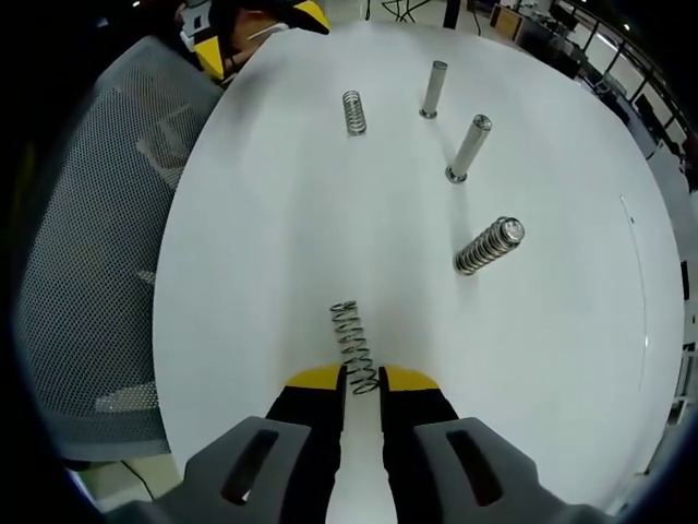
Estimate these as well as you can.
How far do you reckon the spot at (x=395, y=311) is from the spot at (x=232, y=188) (cm)? No need to be exact. Number only.
=> 15
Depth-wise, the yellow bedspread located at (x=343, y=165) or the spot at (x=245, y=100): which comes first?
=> not in the image
Where in the image do you see a thin coiled steel spring, and how far from the camera (in cm)?
=> (x=354, y=342), 13 cm
Tell me the distance from the camera to the spot at (x=469, y=312). In cm, please. No need to be exact. Number only.
=> 13
